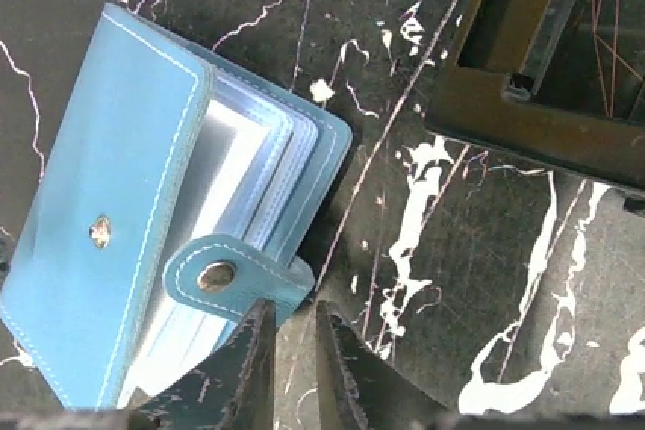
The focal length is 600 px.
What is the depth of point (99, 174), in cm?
15.7
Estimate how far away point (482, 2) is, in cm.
12.7
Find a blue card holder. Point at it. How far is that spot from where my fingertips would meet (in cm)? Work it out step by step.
Where the fingertips would meet: pixel (297, 320), depth ~ 14.9 cm
Blue card holder: pixel (97, 258), depth ~ 15.5 cm
Ahead = object depth - fingertip depth = 15.5 - 14.9 = 0.6 cm
Right of the fingertips ~ -5.2 cm
Down from the fingertips ~ -1.5 cm
Straight-line distance = sqrt(ahead**2 + right**2 + down**2) = sqrt(0.6**2 + (-5.2)**2 + (-1.5)**2) = 5.4 cm
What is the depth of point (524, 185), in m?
0.160
